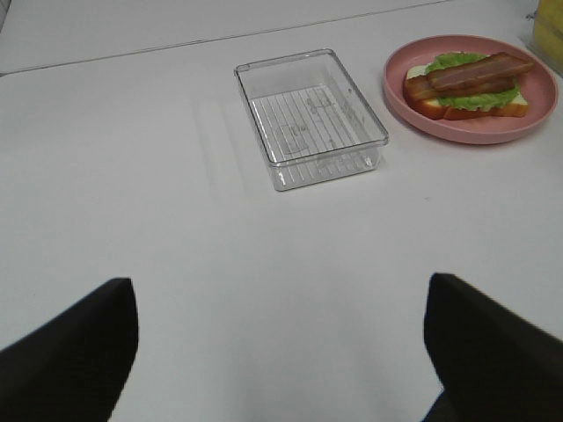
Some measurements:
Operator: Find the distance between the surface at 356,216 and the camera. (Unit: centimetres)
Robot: Approx. 45.1 cm
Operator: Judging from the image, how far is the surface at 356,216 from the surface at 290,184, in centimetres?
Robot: Approx. 8.0 cm
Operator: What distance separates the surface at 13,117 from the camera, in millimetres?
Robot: Approx. 578 mm
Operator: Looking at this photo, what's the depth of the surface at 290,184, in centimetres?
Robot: Approx. 47.7 cm
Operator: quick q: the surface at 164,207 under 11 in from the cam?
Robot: No
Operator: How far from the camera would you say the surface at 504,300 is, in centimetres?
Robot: Approx. 38.5 cm
